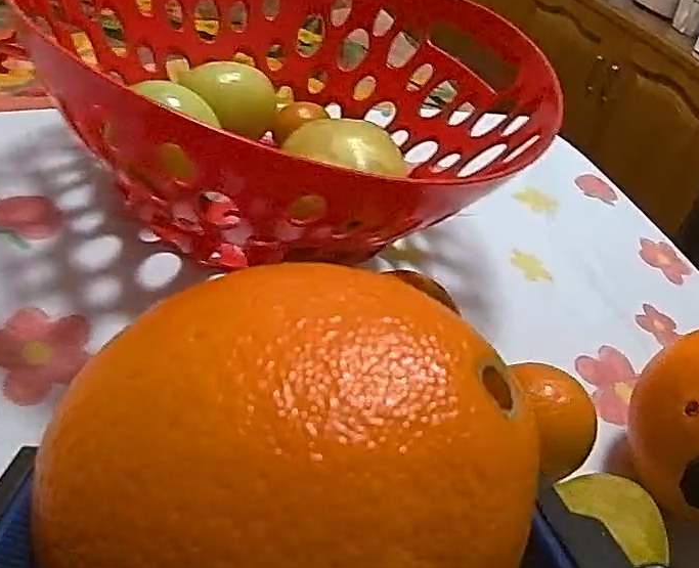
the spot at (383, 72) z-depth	34.3cm
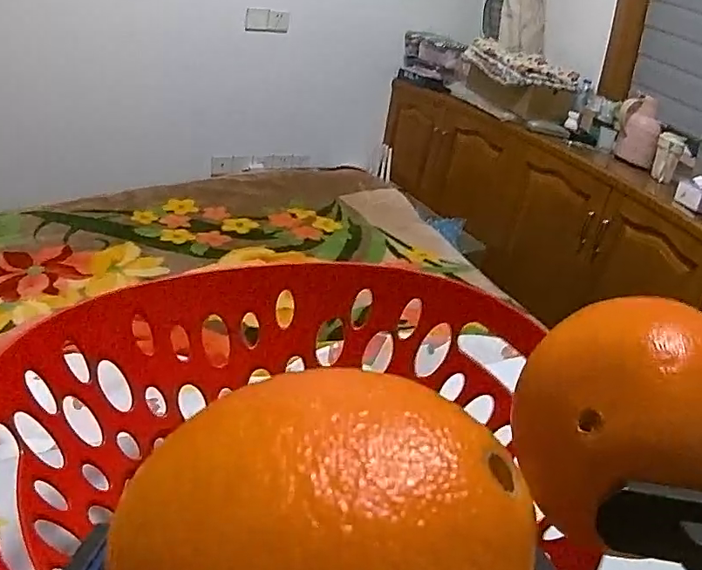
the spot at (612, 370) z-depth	11.9cm
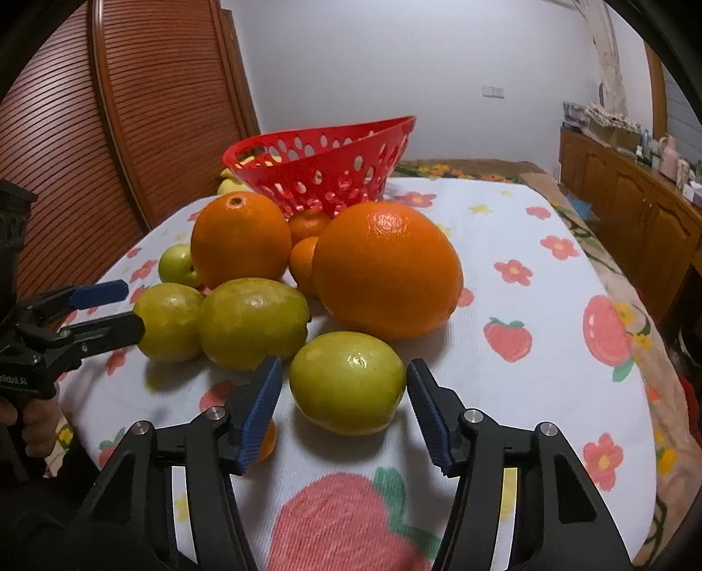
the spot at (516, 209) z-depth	27.1cm
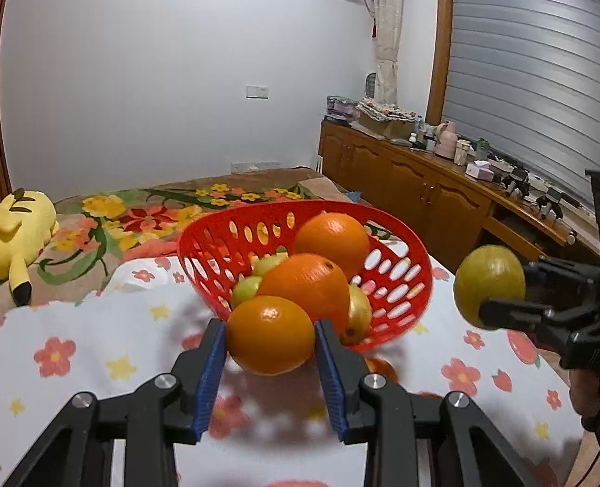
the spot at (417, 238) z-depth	29.2cm
